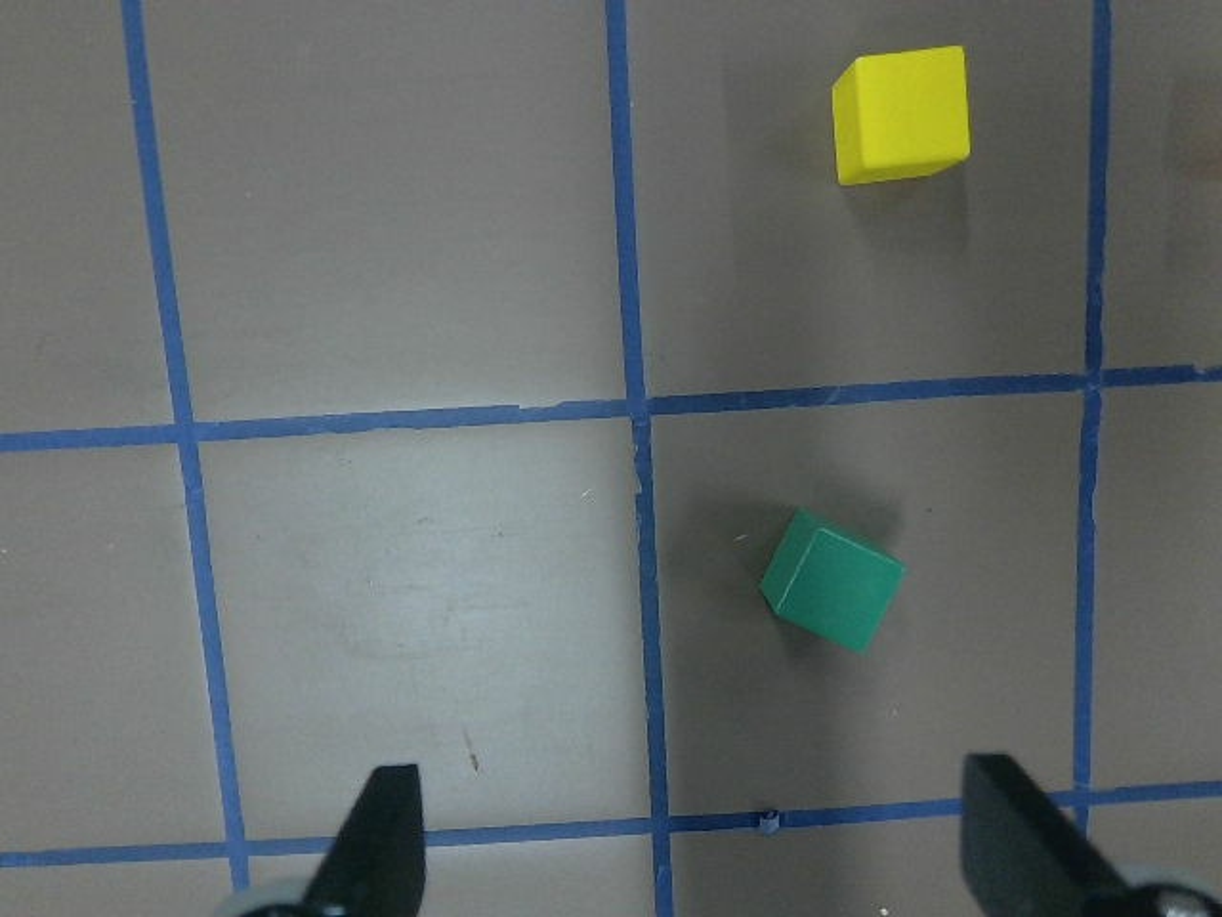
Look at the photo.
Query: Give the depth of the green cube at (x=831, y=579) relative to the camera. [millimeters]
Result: 433 mm.
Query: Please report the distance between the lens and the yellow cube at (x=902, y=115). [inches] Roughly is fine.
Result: 16 in.
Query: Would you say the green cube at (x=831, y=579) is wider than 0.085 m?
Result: No.
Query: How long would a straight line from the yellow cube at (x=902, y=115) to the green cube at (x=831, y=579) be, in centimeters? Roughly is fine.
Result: 22 cm.
